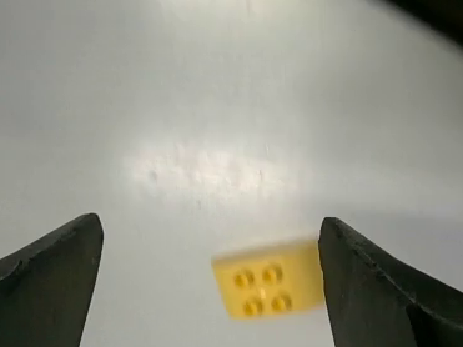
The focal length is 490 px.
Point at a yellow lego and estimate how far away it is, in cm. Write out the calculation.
Position in the image: (275, 281)
Endpoints: (264, 249), (275, 313)
Apparent size = √((275 - 264)² + (313 - 249)²) = 65 px
Physical size ≈ 3.3 cm
Distance = focal length × physical size / apparent size = 490 × 3.3 / 65 = 24.9 cm
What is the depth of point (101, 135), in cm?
28.4
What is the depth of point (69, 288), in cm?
12.2
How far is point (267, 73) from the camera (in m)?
0.243
